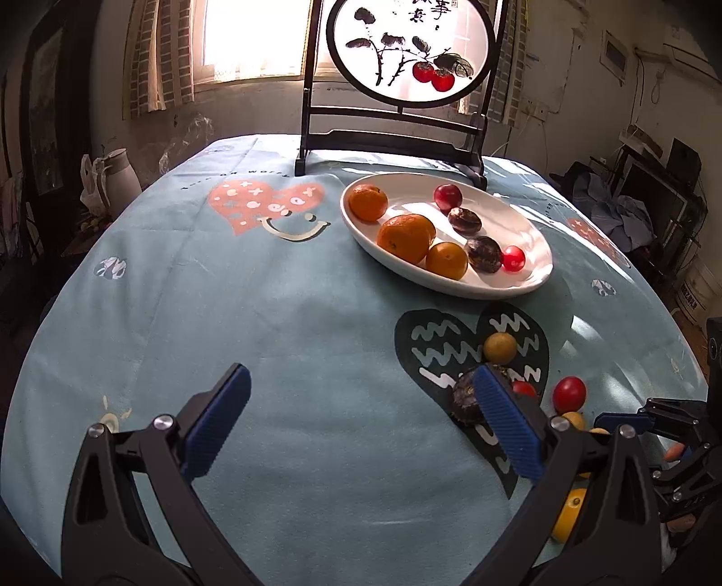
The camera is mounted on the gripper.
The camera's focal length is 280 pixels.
> Quick one: depth of pixel (162, 373)?
151 millimeters from the camera.
> Quick one: depth of pixel (373, 400)?
167 millimeters from the camera.
> Quick one: depth of pixel (299, 55)?
761 millimeters from the camera.
> Quick one: depth of pixel (528, 76)?
805 millimeters from the camera.
> Quick one: depth of pixel (539, 414)?
70 millimeters from the camera.
